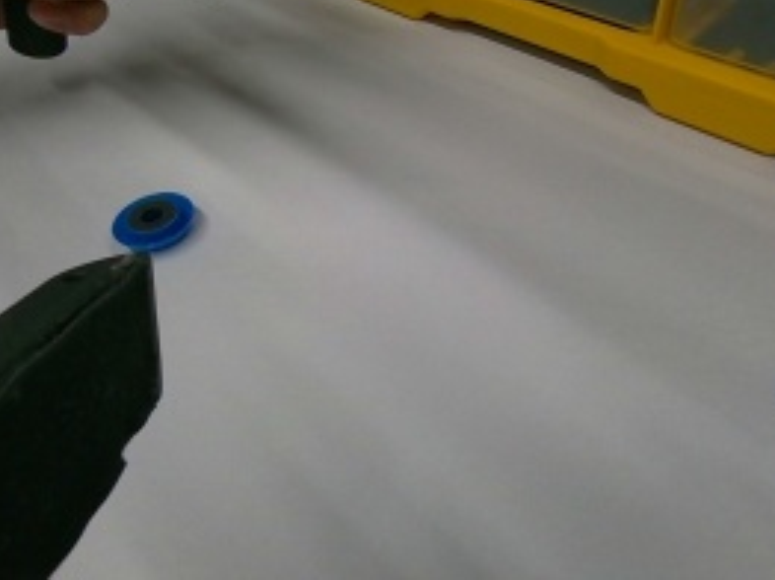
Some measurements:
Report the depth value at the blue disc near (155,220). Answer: 23.2 cm.
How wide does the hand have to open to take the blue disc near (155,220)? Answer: 2.5 cm.
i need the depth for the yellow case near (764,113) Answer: 23.8 cm.
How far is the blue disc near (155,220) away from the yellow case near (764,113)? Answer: 22.8 cm.
